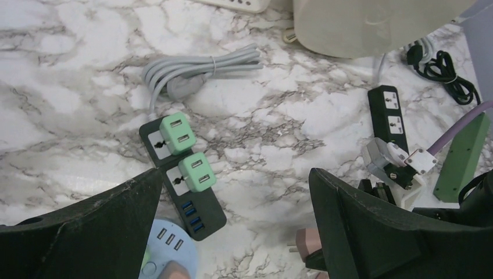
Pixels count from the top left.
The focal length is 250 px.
Q1. Please say if the teal cube plug near [196, 170] is on the left or right of the tool.
A1. left

Q2. Is the black power strip near [389, 130] on the left or right of the gripper as seen in the photo?
A2. right

Q3. Would the gripper still be short of the black power strip near [389, 130] after advancing 10 cm in the direction it points? (Y/N)
A3. Y

Q4. Tool tip moves 3.3 cm along its heading. Still short of the teal cube plug near [196, 170] afterwards? (Y/N)
A4. Y

